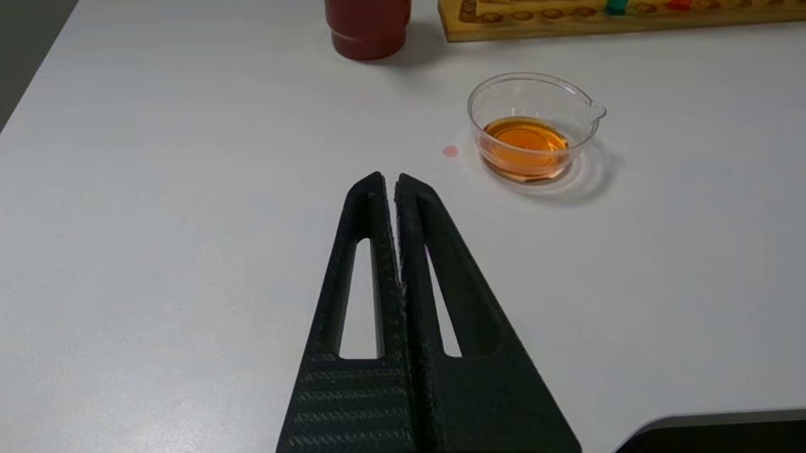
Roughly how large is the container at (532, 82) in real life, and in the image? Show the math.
Physical size ≈ 8.8 cm
Opposite edges: (476, 88), (576, 156)
Size in pixels = sqrt((576 - 476)^2 + (156 - 88)^2) = 121 px
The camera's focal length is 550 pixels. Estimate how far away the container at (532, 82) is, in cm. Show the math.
Distance from the camera = focal length * physical size / size in pixels = 550 * 8.8 / 121 = 40.0 cm
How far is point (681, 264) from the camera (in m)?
0.331
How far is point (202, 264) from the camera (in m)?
0.355
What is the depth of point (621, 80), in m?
0.456
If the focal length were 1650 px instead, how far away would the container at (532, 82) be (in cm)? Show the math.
Distance from the camera = focal length * physical size / size in pixels = 1650 * 8.8 / 121 = 120.0 cm
